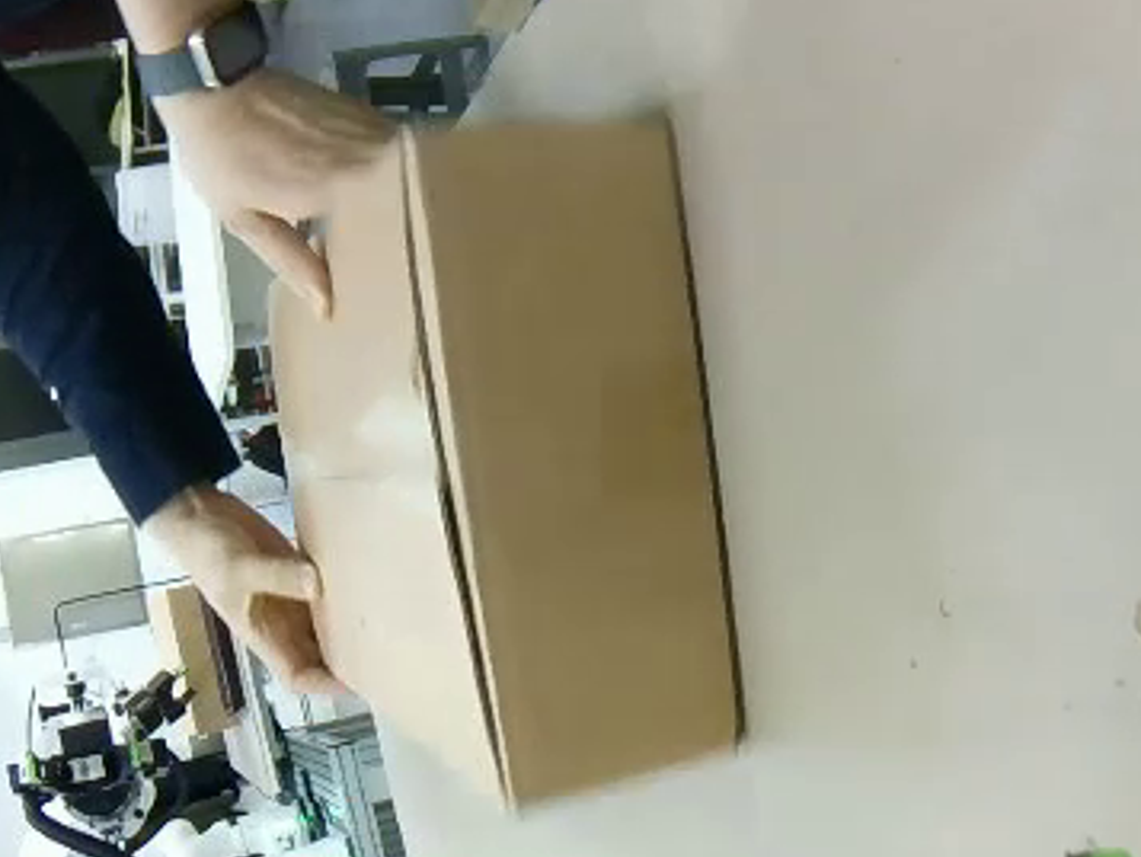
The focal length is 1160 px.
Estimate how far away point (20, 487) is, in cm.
443.9
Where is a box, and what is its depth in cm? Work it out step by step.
Position in the image: (493, 410)
Opposite edges: (457, 131), (542, 797)
Size in pixels = sqrt((542 - 457)**2 + (797 - 131)**2) = 671 px
Real size ~ 24.5 cm
Distance = focal length * real size / size in pixels = 1160 * 24.5 / 671 = 42.4 cm
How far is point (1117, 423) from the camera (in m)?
0.273
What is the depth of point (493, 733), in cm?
41.3
